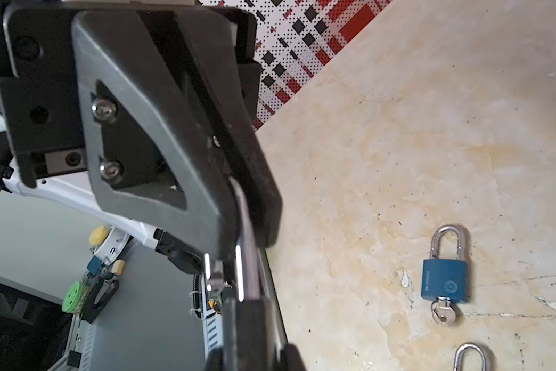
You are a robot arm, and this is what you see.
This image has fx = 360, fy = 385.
What's the physical length of the blue padlock located at 443,287? I need it in centimetres. No need to be exact. Format: JSON
Answer: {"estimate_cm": 9}
The blue padlock located at 443,287 — depth? I need it in centimetres. No need to be exact. Format: JSON
Answer: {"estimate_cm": 33}
